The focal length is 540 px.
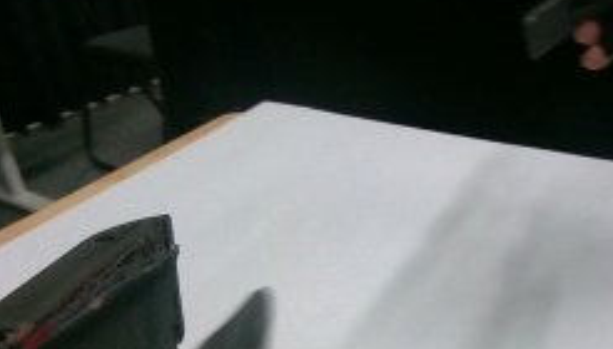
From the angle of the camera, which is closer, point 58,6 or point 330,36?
point 330,36

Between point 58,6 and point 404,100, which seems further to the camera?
point 58,6

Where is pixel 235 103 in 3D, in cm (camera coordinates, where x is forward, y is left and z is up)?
(170.6, 20.7, 21.0)

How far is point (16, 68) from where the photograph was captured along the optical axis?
2341 mm

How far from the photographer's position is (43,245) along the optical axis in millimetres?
495

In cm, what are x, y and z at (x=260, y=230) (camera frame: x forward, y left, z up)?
(49.6, 4.0, -5.1)

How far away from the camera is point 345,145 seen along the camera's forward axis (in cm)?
64.9

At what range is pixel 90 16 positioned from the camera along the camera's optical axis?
8.340ft

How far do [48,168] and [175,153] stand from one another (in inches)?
66.14

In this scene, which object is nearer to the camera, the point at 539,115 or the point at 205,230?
the point at 205,230

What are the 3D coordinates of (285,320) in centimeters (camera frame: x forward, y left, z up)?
(38.4, 1.5, -10.4)

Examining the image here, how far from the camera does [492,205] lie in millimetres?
510

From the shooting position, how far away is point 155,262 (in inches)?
3.31

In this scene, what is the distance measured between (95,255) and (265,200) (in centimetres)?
46.5

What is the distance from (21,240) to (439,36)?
3.202 ft

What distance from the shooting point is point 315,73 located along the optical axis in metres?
1.486

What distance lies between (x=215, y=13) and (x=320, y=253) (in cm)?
127.4

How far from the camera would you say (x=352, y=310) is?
39.0cm

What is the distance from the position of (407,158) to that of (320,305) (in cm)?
26.8

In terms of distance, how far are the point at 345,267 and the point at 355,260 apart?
1.3cm

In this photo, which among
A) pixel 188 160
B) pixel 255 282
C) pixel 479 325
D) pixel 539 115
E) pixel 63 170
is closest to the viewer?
pixel 479 325

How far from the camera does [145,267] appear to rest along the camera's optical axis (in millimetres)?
81

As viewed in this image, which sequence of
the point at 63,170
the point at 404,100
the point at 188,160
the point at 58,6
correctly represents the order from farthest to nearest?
the point at 58,6, the point at 63,170, the point at 404,100, the point at 188,160
